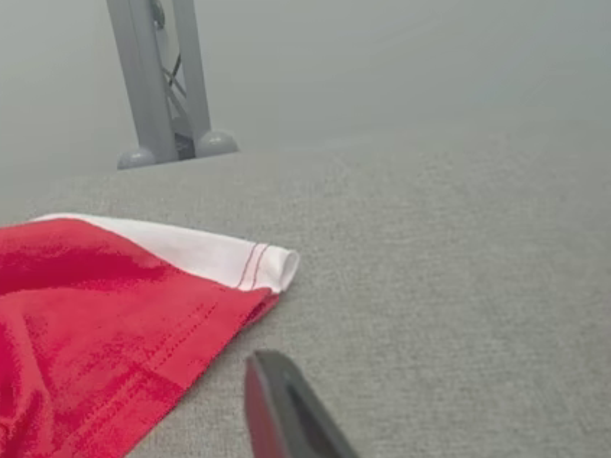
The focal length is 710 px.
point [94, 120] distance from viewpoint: 65.9 cm
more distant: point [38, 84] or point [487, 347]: point [38, 84]
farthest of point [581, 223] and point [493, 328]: point [581, 223]
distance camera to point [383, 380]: 23.1 cm
